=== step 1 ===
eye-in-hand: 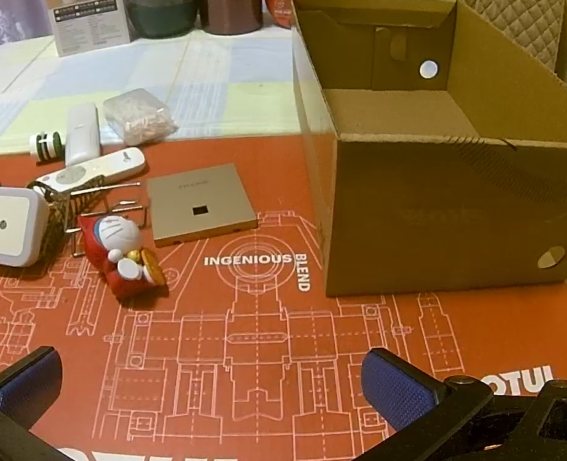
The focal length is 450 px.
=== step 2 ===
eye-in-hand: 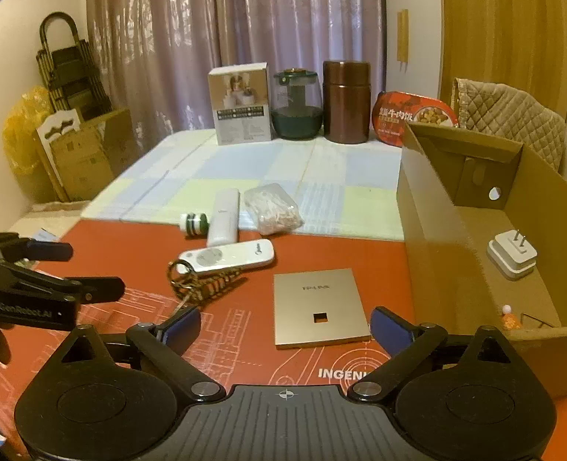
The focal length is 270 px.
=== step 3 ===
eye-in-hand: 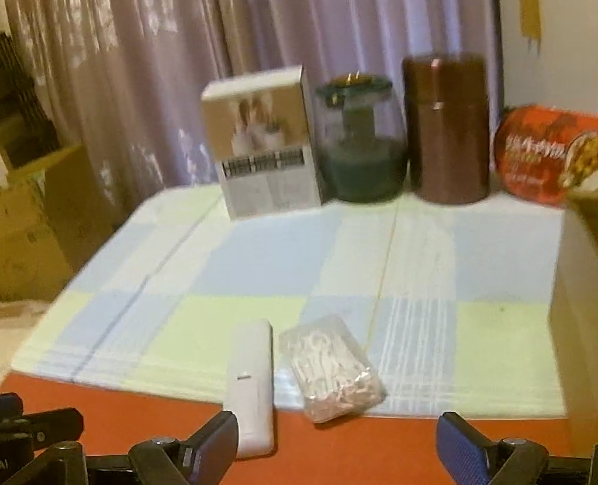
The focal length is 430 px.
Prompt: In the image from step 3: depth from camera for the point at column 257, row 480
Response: 26.7 cm

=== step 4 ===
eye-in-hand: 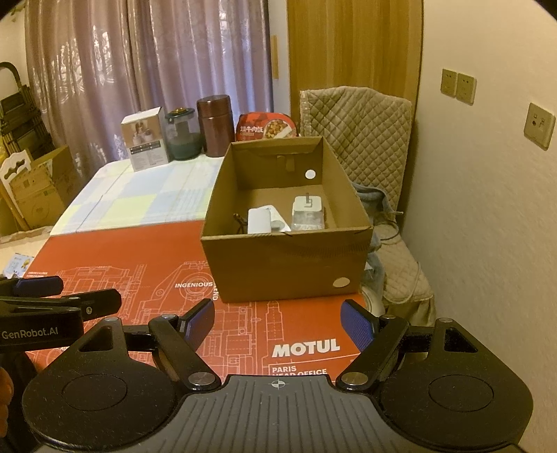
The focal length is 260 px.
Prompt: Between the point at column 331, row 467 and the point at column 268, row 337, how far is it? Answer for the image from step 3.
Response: 14.5 cm

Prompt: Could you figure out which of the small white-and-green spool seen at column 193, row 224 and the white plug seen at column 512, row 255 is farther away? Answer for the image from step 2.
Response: the small white-and-green spool

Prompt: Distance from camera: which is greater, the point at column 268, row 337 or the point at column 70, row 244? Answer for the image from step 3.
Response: the point at column 70, row 244

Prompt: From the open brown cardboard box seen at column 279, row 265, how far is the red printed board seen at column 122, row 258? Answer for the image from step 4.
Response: 35.5 cm

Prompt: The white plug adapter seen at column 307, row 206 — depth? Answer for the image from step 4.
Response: 51.0 cm

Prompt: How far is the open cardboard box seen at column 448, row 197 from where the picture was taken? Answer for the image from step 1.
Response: 26.9 cm

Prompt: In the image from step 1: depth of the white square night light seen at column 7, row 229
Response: 32.4 cm

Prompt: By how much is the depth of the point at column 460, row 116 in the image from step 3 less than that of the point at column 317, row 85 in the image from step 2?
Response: 7.6 cm

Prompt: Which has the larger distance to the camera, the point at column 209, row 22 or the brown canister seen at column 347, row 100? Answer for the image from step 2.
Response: the point at column 209, row 22

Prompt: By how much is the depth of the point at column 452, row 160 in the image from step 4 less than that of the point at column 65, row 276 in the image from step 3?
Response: 42.4 cm

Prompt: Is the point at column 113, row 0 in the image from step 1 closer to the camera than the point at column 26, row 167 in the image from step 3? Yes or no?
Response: yes

